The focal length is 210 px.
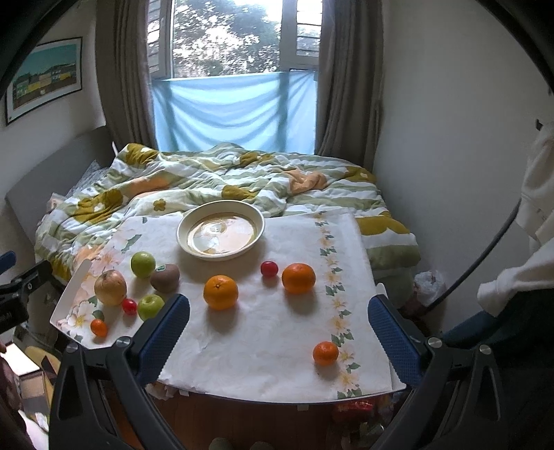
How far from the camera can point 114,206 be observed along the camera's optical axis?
0.894 metres

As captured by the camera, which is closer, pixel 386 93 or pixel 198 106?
pixel 386 93

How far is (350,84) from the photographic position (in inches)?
43.08

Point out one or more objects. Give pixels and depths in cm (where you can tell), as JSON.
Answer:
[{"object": "small tangerine", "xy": [325, 352], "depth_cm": 25.9}, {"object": "rumpled floral quilt", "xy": [214, 176], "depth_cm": 103.0}, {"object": "blue cloth", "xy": [235, 111], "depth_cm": 140.1}, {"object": "white sleeve", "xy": [519, 277]}]

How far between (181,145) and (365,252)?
170.3 centimetres

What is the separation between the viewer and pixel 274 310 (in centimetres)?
34.3

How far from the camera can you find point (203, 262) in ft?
1.364

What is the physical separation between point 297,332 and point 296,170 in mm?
918

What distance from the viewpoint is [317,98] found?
122.6 cm

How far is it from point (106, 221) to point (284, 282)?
100.0cm

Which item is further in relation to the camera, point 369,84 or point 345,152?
point 345,152

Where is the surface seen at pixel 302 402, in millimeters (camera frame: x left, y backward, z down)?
(-34, -223, 225)

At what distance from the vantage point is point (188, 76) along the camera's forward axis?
118.5 centimetres

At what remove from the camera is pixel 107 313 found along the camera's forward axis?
30.0cm

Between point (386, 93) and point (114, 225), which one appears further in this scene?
point (386, 93)

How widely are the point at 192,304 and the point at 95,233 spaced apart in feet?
2.729

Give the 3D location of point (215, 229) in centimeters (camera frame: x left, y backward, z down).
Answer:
(14.7, -48.8, -1.7)

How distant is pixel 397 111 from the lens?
3.028 ft
